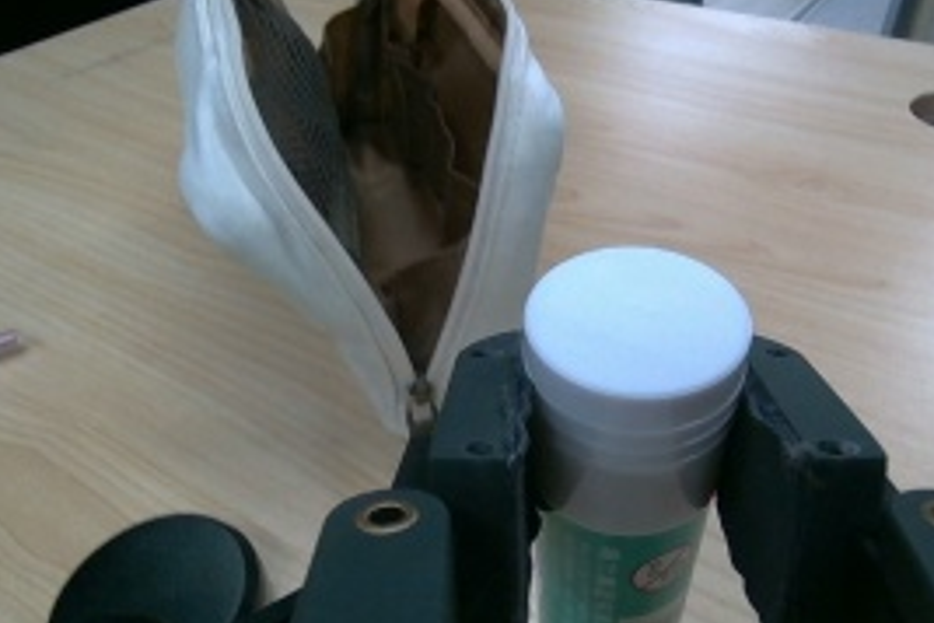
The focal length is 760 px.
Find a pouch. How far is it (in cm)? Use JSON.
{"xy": [376, 141], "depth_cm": 36.9}
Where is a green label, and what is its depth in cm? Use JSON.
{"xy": [617, 579], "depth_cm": 9.4}
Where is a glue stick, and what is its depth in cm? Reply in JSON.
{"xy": [659, 421], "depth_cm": 7.7}
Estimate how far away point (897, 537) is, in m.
0.069
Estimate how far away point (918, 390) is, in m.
0.245
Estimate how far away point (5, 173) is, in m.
0.375
